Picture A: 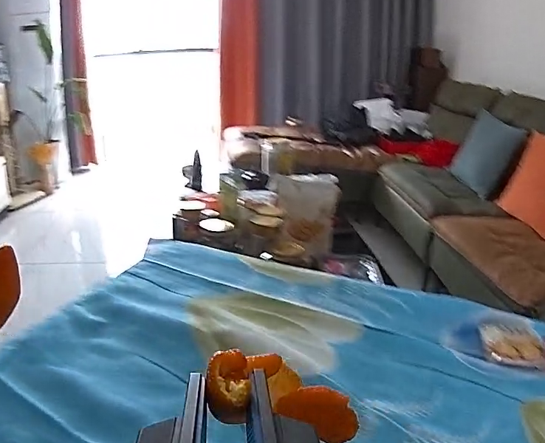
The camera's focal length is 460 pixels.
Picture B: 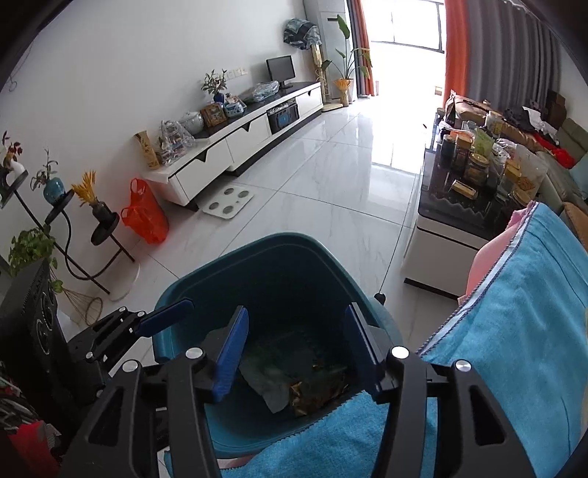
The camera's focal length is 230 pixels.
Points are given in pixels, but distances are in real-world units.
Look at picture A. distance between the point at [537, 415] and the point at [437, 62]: 3.80 meters
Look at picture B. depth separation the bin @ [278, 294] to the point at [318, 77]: 2.09 meters
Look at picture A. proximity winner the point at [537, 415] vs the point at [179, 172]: The point at [537, 415]
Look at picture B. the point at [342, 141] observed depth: 1.85 meters
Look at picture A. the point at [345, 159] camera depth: 2.56 meters
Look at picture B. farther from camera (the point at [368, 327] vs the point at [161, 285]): The point at [161, 285]
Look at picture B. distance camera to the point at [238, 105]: 1.47 meters
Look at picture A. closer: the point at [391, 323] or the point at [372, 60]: The point at [391, 323]
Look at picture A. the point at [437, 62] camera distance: 3.56 meters
